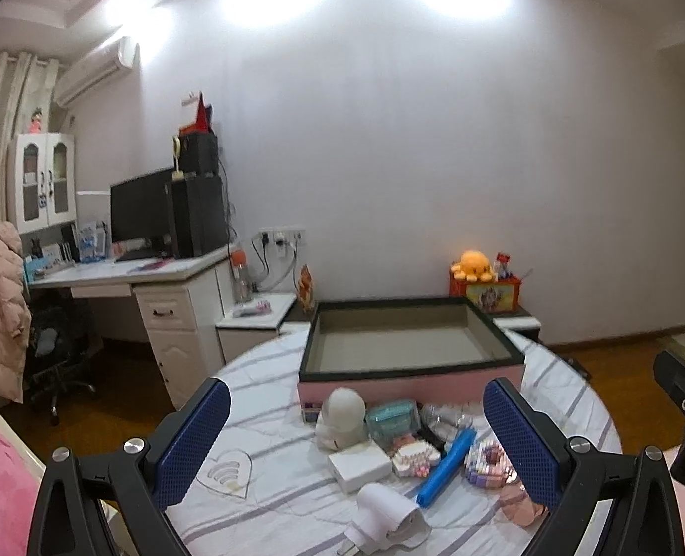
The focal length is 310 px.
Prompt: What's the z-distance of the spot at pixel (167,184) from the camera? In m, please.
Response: ~1.166 metres

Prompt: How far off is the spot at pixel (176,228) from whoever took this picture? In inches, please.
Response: ~48.0 inches

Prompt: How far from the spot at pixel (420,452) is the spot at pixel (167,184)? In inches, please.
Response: ~54.6 inches

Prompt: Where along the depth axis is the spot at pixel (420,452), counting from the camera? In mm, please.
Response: ~242 millimetres

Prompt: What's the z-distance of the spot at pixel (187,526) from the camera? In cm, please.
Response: ~17.2 centimetres

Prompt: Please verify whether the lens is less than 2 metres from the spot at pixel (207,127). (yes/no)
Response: yes

